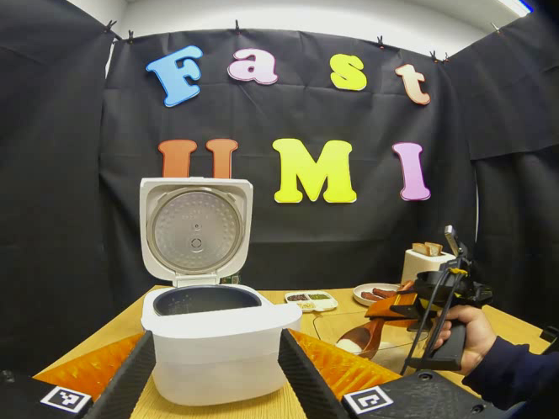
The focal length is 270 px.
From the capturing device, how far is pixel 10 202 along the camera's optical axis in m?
0.478

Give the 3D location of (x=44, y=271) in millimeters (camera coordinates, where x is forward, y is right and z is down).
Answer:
(582, -728, 223)

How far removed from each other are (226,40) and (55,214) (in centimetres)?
109.7

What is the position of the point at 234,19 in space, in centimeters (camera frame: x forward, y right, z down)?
(104.9, -16.5, -112.1)

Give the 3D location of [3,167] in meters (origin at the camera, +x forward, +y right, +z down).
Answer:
(0.447, -0.768, -0.154)

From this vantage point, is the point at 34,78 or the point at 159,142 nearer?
the point at 34,78

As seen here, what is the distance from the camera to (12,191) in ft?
1.585

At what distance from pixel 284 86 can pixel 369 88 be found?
39.7 centimetres

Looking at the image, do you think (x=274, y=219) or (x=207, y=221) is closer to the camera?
(x=207, y=221)

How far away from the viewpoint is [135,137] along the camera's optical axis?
0.911m

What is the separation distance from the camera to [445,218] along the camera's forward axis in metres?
1.061

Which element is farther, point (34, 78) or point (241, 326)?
point (34, 78)

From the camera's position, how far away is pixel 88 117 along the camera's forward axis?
0.784 meters

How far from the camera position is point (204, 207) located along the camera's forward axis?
502 mm

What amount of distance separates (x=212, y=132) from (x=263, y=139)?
0.202 metres

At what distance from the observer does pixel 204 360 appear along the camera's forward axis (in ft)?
0.865

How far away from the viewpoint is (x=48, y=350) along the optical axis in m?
0.518

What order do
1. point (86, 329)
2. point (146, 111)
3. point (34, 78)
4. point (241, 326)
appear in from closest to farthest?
point (241, 326) → point (34, 78) → point (86, 329) → point (146, 111)

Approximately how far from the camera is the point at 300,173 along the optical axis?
1.029 meters

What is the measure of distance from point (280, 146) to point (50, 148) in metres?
0.845

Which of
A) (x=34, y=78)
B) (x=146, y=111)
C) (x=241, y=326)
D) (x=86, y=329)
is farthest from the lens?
(x=146, y=111)

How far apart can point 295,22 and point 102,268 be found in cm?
161.2

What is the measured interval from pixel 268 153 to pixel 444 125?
0.925 meters
